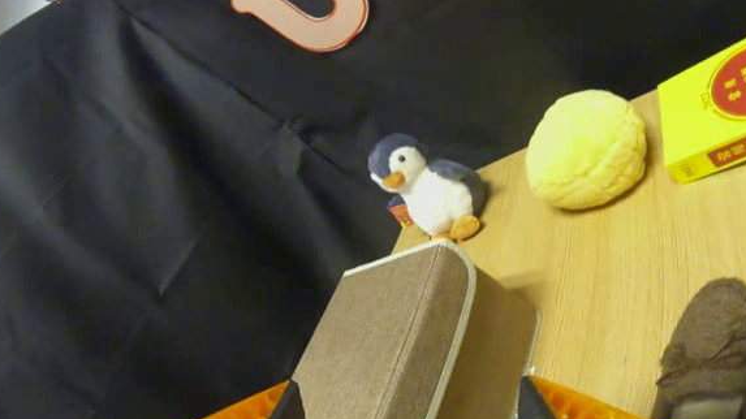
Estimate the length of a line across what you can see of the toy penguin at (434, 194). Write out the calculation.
Physical size: about 20.7 cm
Opposite edges: (367, 159), (480, 218)
Apparent size = sqrt((480 - 367)^2 + (218 - 159)^2) = 127 px
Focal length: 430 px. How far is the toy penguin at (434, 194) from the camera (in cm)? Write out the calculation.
Depth = focal length * physical size / apparent size = 430 * 20.7 / 127 = 70.1 cm
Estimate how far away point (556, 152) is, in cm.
47.3
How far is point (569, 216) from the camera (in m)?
0.54
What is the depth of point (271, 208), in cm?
105.9
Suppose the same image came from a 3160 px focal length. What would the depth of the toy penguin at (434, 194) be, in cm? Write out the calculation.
Depth = focal length * physical size / apparent size = 3160 * 20.7 / 127 = 515.1 cm
